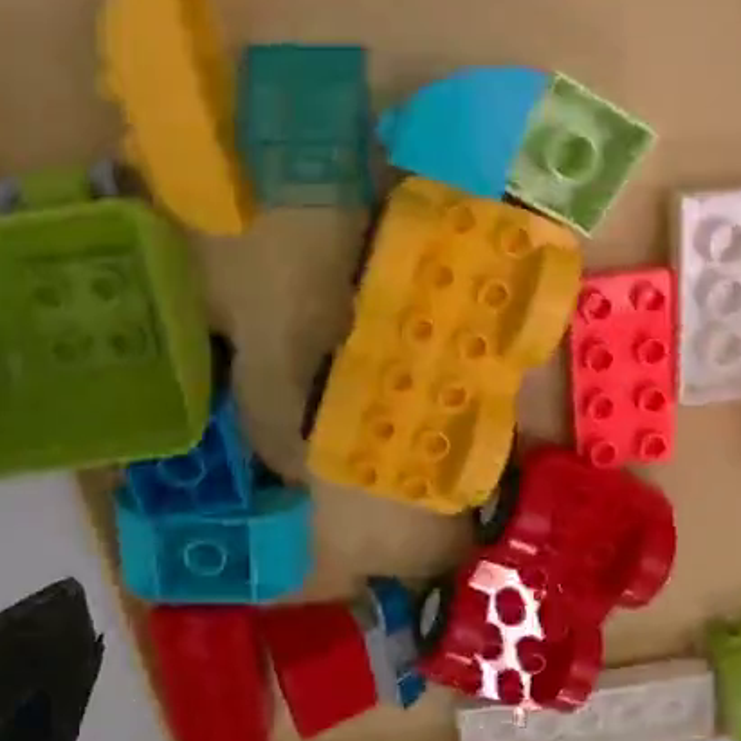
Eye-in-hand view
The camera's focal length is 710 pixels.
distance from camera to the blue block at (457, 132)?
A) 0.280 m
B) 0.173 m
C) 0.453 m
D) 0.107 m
B
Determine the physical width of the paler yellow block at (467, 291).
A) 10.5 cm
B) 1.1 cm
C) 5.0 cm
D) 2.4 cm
C
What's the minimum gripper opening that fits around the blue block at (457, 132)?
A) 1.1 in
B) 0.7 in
A
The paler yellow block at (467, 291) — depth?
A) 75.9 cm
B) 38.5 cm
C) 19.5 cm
C
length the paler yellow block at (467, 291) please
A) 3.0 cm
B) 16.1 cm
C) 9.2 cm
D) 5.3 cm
C
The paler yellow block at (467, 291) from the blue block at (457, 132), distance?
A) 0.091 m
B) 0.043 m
B
